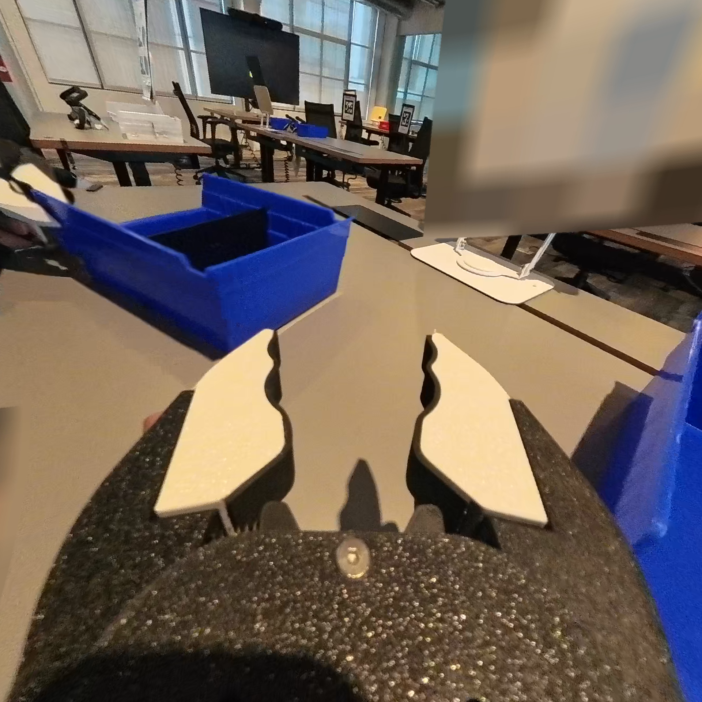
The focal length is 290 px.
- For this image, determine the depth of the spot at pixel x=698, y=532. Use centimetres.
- 20.7 centimetres
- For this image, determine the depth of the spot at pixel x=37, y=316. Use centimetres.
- 31.1 centimetres
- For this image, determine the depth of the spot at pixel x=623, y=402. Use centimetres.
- 30.6 centimetres
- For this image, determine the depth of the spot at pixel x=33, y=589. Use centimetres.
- 15.0 centimetres
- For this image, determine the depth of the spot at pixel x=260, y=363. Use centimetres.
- 10.0 centimetres
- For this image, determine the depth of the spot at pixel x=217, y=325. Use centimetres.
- 27.3 centimetres
